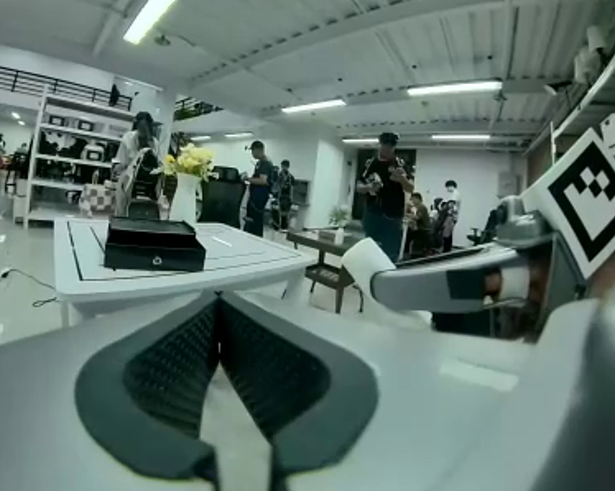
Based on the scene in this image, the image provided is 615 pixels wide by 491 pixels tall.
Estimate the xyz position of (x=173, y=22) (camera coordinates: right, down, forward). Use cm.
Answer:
(-141.3, -261.3, 182.3)

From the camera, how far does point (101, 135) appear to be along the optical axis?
2374 millimetres

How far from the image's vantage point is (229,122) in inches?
182.53

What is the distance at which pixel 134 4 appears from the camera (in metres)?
1.33

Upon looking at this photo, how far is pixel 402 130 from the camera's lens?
5571mm

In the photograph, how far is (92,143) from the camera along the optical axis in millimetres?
2493

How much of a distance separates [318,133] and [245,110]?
1674 mm

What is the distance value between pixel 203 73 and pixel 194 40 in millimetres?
1133

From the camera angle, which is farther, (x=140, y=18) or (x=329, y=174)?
(x=329, y=174)

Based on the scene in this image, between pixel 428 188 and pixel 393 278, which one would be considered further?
pixel 428 188

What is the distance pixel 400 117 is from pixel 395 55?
2.56m

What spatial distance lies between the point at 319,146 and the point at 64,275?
5405 mm

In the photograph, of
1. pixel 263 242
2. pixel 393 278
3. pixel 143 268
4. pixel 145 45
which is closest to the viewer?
pixel 393 278

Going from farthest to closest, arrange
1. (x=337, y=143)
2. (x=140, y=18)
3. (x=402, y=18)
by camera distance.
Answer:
1. (x=337, y=143)
2. (x=402, y=18)
3. (x=140, y=18)

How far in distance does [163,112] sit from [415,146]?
19.346 ft

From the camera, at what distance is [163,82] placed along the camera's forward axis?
3.23m

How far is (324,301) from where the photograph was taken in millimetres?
2630

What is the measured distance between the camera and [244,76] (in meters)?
3.42

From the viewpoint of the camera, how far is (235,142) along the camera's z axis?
4.88 metres

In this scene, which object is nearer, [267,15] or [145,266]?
[145,266]

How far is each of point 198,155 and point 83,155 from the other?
322.4 centimetres

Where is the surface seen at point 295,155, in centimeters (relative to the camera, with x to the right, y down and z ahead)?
(-20.8, -199.4, 535.7)

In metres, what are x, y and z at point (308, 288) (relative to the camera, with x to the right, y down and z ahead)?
(0.015, 0.457, 2.793)
